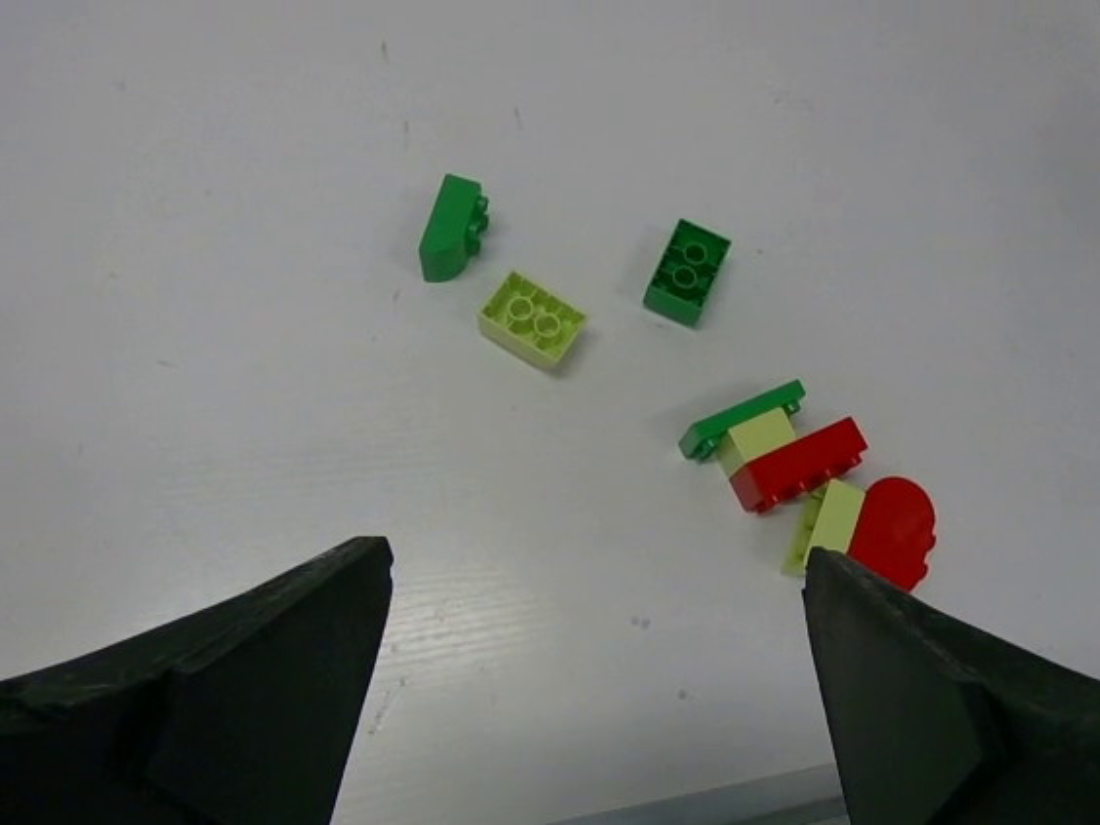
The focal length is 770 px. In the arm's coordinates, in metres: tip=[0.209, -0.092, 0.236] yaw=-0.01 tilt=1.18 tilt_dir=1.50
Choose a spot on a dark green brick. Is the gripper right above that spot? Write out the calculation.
Dark green brick: at (687, 272)
Going straight down, the gripper lands at: (537, 648)
Gap right in the image ≈ 0.070 m
Gap up in the image ≈ 0.195 m
Image right, in the arm's axes = (cos(yaw), sin(yaw)) = (cos(-0.01), sin(-0.01)) = (1.000, -0.010)
Image up, in the arm's axes = (-sin(yaw), cos(yaw)) = (0.010, 1.000)
Move = gap right × image right + gap up × image up = 0.070 × (1.000, -0.010) + 0.195 × (0.010, 1.000) = (0.072, 0.194) m
Target = tip + move = (0.209, -0.092) + (0.072, 0.194) = (0.281, 0.102) m
Length of the move = √(0.072² + 0.194²) = 0.207 m
Lined up (within 0.02 m)? 0.207 ≥ 0.02, so no
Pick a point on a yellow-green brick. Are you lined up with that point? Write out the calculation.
Yellow-green brick: at (533, 320)
Going straight down, the gripper lands at: (537, 648)
Gap right in the image ≈ -0.011 m
Gap up in the image ≈ 0.162 m
Image right, in the arm's axes = (cos(yaw), sin(yaw)) = (cos(-0.01), sin(-0.01)) = (1.000, -0.010)
Image up, in the arm's axes = (-sin(yaw), cos(yaw)) = (0.010, 1.000)
Move = gap right × image right + gap up × image up = -0.011 × (1.000, -0.010) + 0.162 × (0.010, 1.000) = (-0.009, 0.162) m
Target = tip + move = (0.209, -0.092) + (-0.009, 0.162) = (0.200, 0.070) m
Length of the move = √((-0.009)² + 0.162²) = 0.162 m
Lined up (within 0.02 m)? 0.162 ≥ 0.02, so no
